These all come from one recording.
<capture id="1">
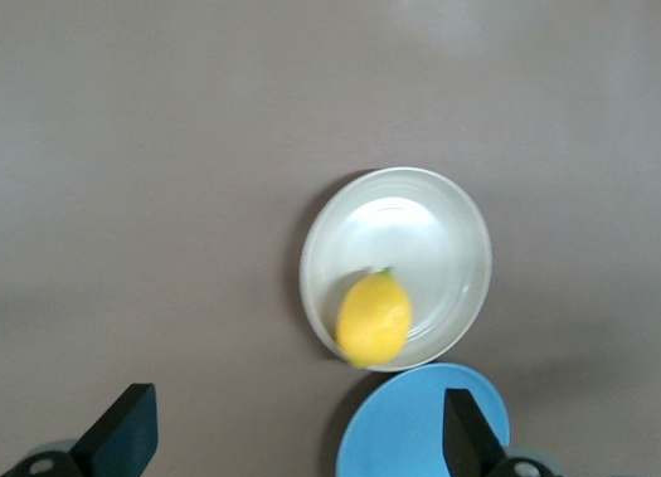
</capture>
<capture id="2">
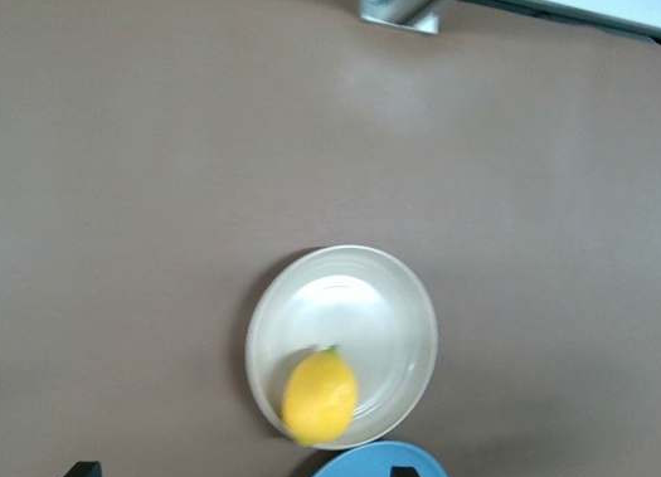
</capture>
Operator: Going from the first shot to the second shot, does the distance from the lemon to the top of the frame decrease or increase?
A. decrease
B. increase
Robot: B. increase
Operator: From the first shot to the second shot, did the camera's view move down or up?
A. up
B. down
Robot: A. up
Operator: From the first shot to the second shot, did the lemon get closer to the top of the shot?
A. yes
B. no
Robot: B. no
